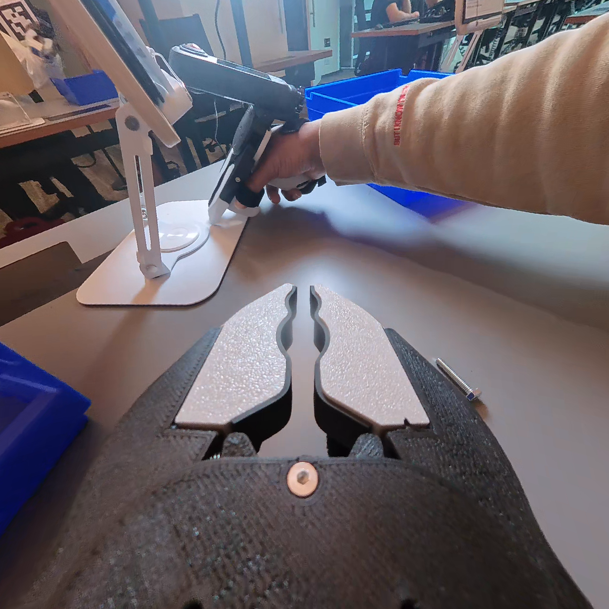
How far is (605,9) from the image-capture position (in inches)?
66.30

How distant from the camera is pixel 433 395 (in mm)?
71

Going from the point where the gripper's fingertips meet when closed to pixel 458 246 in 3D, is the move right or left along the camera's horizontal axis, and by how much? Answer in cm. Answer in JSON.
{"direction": "right", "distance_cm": 17.5}

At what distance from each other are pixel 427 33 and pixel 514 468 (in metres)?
3.630

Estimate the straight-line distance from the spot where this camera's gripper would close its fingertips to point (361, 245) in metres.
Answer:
0.188

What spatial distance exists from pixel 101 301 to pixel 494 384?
0.378 metres

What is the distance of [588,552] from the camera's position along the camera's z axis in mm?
127

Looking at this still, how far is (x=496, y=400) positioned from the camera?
17.8 cm

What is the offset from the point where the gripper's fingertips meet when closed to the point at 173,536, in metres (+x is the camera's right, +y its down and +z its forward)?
(-0.021, 0.047, -0.102)

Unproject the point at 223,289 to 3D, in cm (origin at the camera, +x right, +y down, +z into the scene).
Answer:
(-8.8, -1.7, 28.0)

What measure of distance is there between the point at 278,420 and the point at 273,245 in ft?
0.902

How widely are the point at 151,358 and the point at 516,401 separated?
11.38 inches

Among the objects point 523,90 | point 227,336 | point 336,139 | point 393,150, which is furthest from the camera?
point 336,139

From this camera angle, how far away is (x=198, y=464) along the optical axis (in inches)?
2.19

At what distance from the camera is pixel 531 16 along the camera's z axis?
384.1 centimetres

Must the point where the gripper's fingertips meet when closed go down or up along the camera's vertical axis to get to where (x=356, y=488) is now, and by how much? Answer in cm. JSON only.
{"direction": "down", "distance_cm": 4.4}

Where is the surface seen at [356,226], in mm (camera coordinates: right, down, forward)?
(68, -102, 335)

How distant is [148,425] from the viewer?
0.063 meters

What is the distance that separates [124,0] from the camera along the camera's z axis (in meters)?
3.317

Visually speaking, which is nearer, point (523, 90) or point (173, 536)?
point (173, 536)

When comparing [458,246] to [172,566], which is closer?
[172,566]

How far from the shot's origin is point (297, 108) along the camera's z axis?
28.0 centimetres

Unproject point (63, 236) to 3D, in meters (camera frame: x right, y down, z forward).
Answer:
(-0.367, -0.104, 0.389)

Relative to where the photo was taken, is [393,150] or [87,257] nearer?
[393,150]

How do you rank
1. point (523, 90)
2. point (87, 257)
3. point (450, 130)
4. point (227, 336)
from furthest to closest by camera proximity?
1. point (87, 257)
2. point (450, 130)
3. point (523, 90)
4. point (227, 336)

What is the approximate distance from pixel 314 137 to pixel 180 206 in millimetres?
249

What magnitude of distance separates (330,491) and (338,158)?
0.302m
